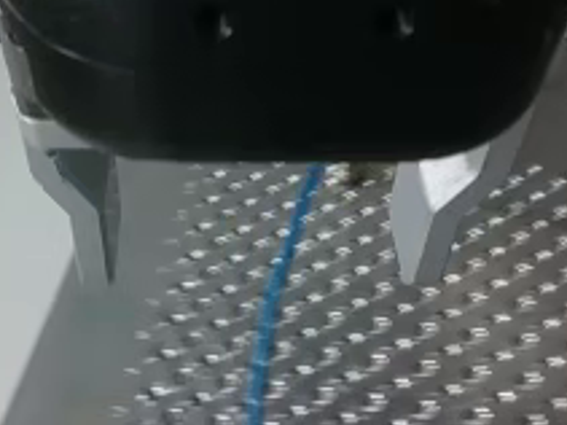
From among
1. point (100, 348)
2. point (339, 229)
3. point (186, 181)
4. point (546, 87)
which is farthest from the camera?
point (546, 87)

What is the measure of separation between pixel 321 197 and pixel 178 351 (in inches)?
4.64

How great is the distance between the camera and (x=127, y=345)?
1.206ft

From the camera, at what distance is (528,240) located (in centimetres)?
40.4

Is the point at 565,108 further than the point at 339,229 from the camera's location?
Yes

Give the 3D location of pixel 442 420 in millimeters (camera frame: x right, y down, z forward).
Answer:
(63, 83, 336)

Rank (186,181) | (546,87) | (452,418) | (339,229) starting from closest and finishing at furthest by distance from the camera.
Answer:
(452,418), (339,229), (186,181), (546,87)

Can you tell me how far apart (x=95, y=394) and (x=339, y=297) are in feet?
0.39

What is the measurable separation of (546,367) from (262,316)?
0.399 ft

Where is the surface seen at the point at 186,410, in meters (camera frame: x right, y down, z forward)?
(-0.041, 0.083, 0.343)

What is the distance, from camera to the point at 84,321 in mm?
379

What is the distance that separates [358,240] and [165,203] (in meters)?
0.10

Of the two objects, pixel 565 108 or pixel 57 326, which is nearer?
pixel 57 326

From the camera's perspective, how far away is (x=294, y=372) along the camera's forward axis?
0.36 metres

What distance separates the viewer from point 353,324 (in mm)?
371

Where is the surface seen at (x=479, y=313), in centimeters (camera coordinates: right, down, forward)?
(8.6, 4.5, 37.4)

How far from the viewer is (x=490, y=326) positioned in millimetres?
368

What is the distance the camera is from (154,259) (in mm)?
405

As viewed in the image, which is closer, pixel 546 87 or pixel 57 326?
pixel 57 326

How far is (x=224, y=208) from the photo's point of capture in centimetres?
42.8

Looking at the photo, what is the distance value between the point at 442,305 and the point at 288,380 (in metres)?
0.08

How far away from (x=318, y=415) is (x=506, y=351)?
8.6cm

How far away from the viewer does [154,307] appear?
382 millimetres
